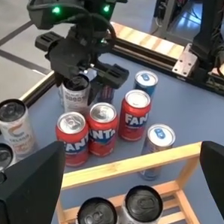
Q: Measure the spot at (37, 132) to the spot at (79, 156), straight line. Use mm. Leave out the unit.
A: 149
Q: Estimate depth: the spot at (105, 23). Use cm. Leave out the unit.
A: 39.7
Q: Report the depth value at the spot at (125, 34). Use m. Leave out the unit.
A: 0.945
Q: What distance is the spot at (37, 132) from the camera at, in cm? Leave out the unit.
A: 59.5
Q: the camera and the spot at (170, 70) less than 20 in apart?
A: No
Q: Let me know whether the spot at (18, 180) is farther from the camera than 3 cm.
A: Yes
